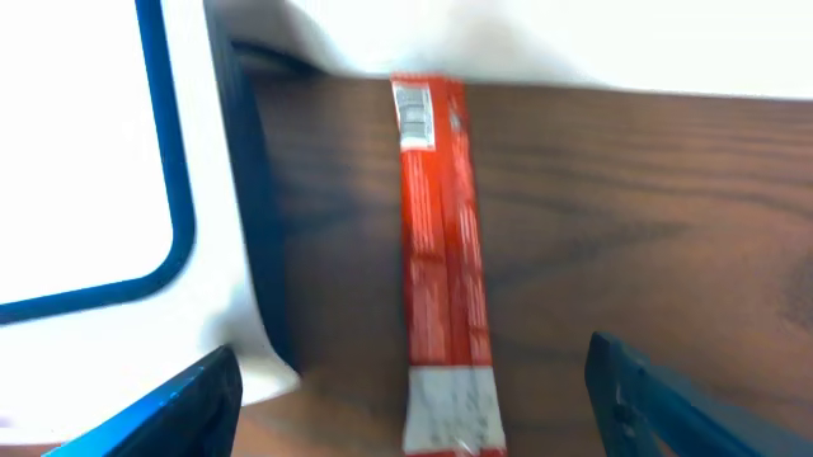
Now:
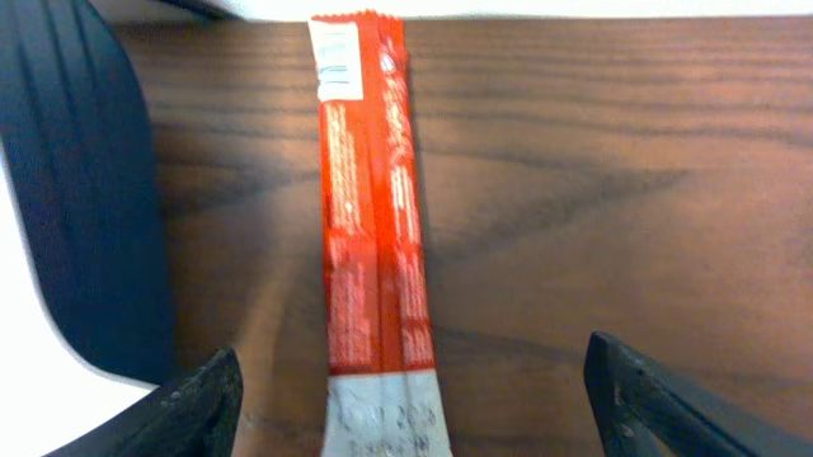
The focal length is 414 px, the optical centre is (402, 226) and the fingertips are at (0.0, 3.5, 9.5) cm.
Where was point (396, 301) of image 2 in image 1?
[464, 313]
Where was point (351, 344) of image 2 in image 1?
[429, 343]
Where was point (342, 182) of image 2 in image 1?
[420, 216]
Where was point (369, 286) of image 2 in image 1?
[442, 300]
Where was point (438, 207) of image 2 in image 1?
[493, 241]
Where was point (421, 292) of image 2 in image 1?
[483, 307]
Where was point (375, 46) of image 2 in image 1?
[444, 106]
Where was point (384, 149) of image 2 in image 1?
[453, 192]
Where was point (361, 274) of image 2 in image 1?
[435, 290]
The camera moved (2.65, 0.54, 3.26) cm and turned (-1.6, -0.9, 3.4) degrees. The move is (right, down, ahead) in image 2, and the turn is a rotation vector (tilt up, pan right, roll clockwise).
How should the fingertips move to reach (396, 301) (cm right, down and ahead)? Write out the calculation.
Same point in image 1: (464, 313)
Lens distortion: small
With the camera's turn undone = (464, 313) rotated by (1.6, 0.9, -3.4) degrees = (475, 297)
Shift in x = 475 - 396 = 79 px
Pixels from centre = 475 - 402 = 73 px
Depth = (focal length × move right - pixels from centre × move ahead) / shift = (414 × 2.65 - 73 × 3.26) / 79 = (1097.1 - 237.98) / 79 = 859.12 / 79 = 10.9 cm
Right of the camera = (x - centre x) × depth / focal length = (396 - 402) × 10.9 / 414 = -0.2 cm
Down from the camera = (y - centre y) × depth / focal length = (301 - 226) × 10.9 / 414 = 2.0 cm
From the fingertips = (right, down, depth) - fingertips = (-0.2, 2.0, 10.9) - (0.0, 3.5, 9.5) = (-0.2, -1.5, 1.4) cm
Would closing now pinch that exact spot? no
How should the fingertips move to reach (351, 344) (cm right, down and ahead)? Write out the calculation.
Same point in image 1: (429, 343)
Lens distortion: small
With the camera's turn undone = (429, 343) rotated by (1.6, 0.9, -3.4) degrees = (442, 329)
Shift in x = 442 - 351 = 91 px
Pixels from centre = 442 - 402 = 40 px
Depth = (focal length × move right - pixels from centre × move ahead) / shift = (414 × 2.65 - 40 × 3.26) / 91 = (1097.1 - 130.4) / 91 = 966.7 / 91 = 10.6 cm
Right of the camera = (x - centre x) × depth / focal length = (351 - 402) × 10.6 / 414 = -1.3 cm
Down from the camera = (y - centre y) × depth / focal length = (344 - 226) × 10.6 / 414 = 3.0 cm
From the fingertips = (right, down, depth) - fingertips = (-1.3, 3.0, 10.6) - (0.0, 3.5, 9.5) = (-1.3, -0.5, 1.1) cm
Would closing now pinch that exact spot? maybe
